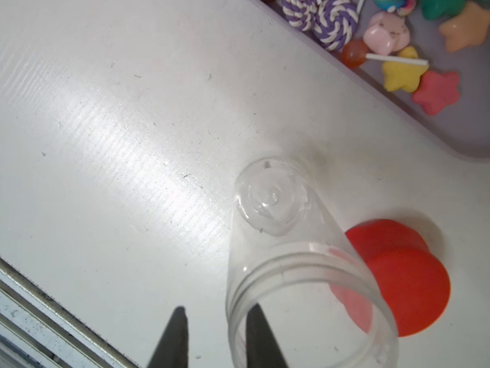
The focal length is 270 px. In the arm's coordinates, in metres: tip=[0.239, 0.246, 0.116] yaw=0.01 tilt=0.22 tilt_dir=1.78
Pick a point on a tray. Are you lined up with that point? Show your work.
Tray: at (482, 129)
Going straight down, the gripper lands at: (218, 203)
Gap right in the picture ≈ 0.167 m
Gap up in the picture ≈ 0.053 m
Picture right, in the arm's axes = (cos(yaw), sin(yaw)) = (cos(0.01), sin(0.01)) = (1.000, 0.010)
Picture up, in the arm's axes = (-sin(yaw), cos(yaw)) = (-0.010, 1.000)
Move = gap right × picture right + gap up × picture up = 0.167 × (1.000, 0.010) + 0.053 × (-0.010, 1.000) = (0.166, 0.055) m
Goal = tip + move = (0.239, 0.246) + (0.166, 0.055) = (0.405, 0.301) m
Distance to move = √(0.166² + 0.055²) = 0.175 m
Lined up (within 0.02 m)? 0.175 ≥ 0.02, so no
